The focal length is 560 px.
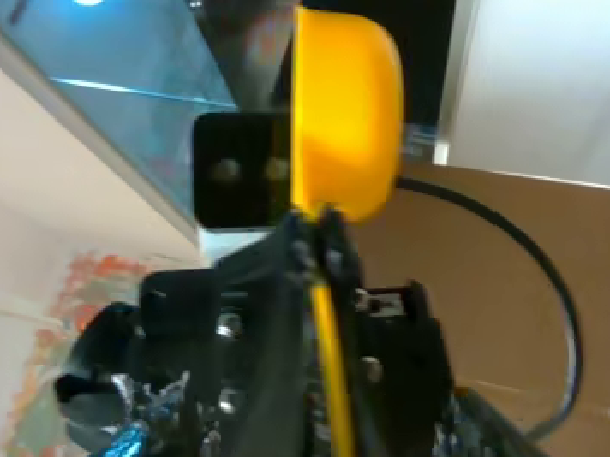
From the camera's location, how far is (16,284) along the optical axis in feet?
8.68

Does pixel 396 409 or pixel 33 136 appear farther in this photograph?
pixel 33 136

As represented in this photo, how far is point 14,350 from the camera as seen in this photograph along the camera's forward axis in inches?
102.64

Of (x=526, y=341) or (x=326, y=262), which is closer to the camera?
(x=326, y=262)

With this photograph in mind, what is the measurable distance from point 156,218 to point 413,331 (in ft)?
6.38

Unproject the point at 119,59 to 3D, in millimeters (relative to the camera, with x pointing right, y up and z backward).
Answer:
(-391, 359, -1175)

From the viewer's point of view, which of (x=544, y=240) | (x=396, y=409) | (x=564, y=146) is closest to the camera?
(x=396, y=409)

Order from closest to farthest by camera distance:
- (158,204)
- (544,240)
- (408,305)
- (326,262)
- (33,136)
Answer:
(326,262) → (408,305) → (544,240) → (33,136) → (158,204)

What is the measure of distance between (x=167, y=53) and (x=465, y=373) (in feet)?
2.73

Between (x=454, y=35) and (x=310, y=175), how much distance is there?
70.2cm

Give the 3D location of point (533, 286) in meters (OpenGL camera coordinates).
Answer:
(0.421, -0.107, -1.009)

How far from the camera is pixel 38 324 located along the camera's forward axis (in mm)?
2669

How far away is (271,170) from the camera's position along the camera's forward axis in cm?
20.2

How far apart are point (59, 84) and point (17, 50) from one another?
0.14 meters

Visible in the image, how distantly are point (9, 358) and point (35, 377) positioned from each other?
14.9 cm

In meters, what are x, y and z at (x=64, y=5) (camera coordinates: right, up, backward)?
(-0.449, 0.417, -1.039)

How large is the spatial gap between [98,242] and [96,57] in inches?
67.31

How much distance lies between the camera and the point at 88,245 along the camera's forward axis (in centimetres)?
278.0

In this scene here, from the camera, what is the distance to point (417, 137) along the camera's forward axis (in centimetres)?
110.0

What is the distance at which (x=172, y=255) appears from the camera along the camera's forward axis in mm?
2601

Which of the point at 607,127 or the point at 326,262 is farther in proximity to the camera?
the point at 607,127

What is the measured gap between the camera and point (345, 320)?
0.11 metres

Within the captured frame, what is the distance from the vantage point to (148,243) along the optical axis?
250.1 cm
